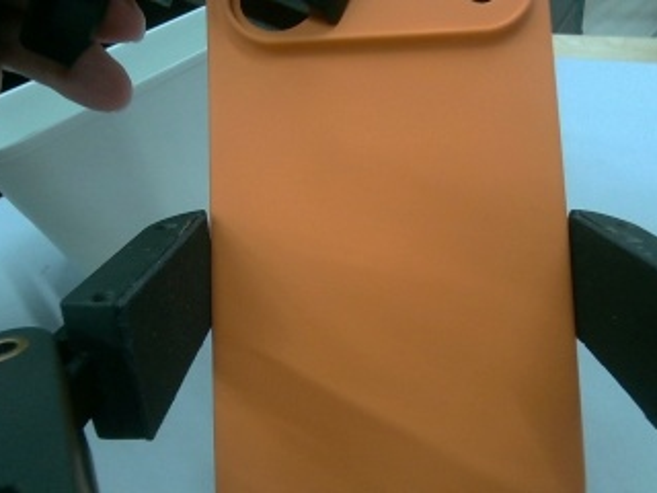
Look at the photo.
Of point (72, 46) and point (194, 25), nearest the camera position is point (72, 46).
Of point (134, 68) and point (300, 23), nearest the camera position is point (300, 23).
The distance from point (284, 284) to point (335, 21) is 2.2 inches.
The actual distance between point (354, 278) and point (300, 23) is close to 2.2 inches.
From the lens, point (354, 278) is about 3.4 inches away.
